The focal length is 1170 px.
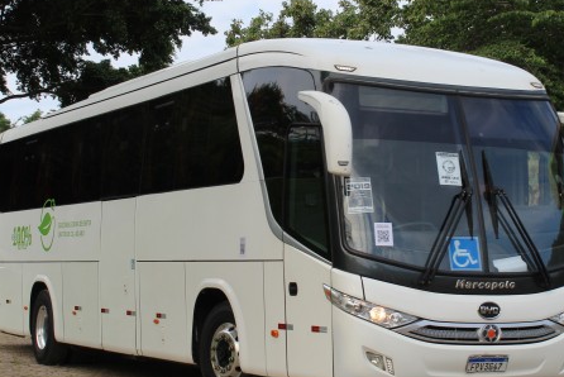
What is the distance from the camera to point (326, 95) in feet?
33.0

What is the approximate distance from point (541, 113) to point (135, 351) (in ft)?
19.0

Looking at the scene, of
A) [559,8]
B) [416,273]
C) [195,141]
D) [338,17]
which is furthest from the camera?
[338,17]

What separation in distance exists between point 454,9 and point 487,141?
27250 mm

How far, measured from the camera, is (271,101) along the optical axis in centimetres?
1136

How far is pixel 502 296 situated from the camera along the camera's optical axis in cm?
1025

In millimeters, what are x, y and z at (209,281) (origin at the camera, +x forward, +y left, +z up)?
(12319, 762, -975)

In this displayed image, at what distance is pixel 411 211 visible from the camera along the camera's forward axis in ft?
33.4

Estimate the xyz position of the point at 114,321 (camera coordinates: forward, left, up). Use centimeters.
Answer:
(1489, 212, -169)

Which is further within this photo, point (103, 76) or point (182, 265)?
point (103, 76)

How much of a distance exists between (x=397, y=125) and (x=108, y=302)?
19.6 ft

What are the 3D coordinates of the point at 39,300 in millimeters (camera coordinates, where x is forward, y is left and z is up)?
(17974, 3695, -1708)

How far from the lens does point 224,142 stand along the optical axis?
12100 millimetres

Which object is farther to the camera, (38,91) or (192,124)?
(38,91)

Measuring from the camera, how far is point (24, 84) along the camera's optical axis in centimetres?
3214

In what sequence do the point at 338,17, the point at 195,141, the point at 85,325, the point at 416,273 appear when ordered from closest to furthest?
the point at 416,273 → the point at 195,141 → the point at 85,325 → the point at 338,17

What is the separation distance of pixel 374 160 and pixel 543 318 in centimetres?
208

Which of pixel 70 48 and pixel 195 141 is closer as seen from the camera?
pixel 195 141

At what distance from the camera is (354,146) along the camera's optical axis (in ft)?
33.9

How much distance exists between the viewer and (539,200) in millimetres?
10747

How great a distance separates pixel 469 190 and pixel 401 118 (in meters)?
0.90

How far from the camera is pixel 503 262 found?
1034 centimetres

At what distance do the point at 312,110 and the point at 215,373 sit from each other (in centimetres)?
317
